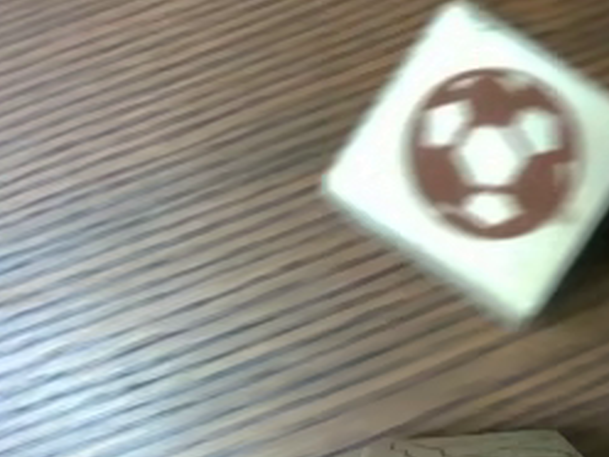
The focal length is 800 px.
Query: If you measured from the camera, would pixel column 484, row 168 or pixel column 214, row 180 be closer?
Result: pixel column 484, row 168
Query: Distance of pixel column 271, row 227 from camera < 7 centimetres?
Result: No.
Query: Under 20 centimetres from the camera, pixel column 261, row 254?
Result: Yes.
